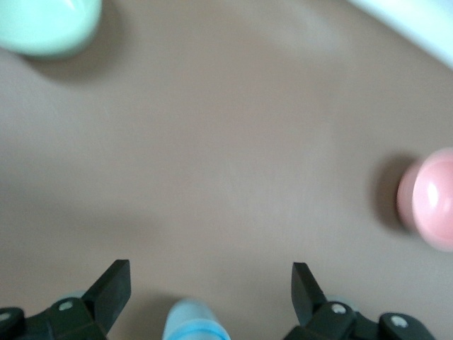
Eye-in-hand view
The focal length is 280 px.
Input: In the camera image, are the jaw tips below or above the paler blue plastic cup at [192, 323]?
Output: above
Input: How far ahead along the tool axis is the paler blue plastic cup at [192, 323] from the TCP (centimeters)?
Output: 10.0
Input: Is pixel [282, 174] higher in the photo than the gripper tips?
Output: yes
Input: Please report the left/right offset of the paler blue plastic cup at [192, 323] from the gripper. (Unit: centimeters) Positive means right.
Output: -2.6
